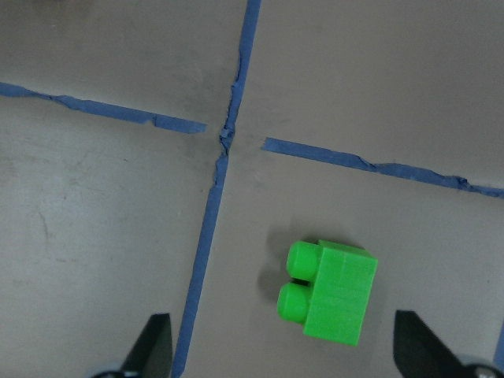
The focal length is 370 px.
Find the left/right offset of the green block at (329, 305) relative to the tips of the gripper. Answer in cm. right 3.9
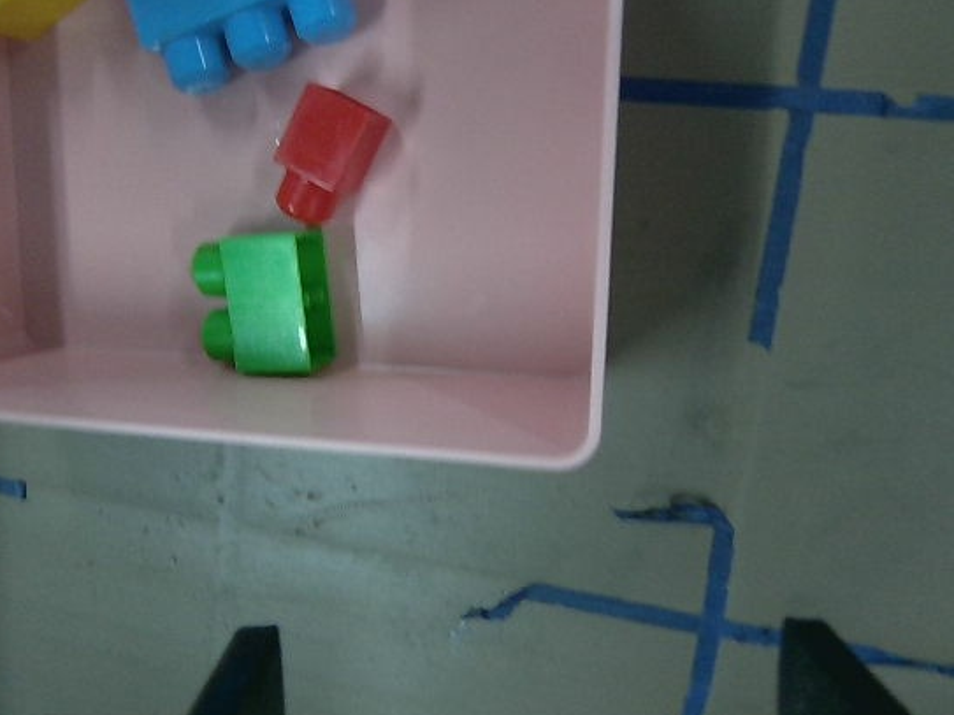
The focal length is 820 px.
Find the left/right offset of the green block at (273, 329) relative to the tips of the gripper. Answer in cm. left 9.9
